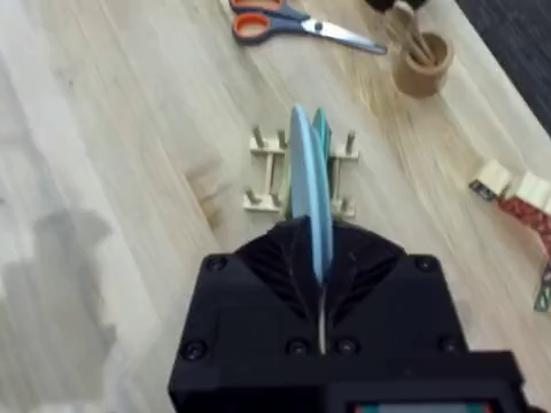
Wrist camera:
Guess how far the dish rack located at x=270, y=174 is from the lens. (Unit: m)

about 0.489 m

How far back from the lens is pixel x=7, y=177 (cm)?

about 52.6 cm

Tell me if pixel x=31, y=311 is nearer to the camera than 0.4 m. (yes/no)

no

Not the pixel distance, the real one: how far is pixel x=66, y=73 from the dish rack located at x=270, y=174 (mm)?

about 291 mm

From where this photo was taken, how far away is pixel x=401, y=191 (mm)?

about 479 mm

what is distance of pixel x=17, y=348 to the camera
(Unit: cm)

about 48.2 cm

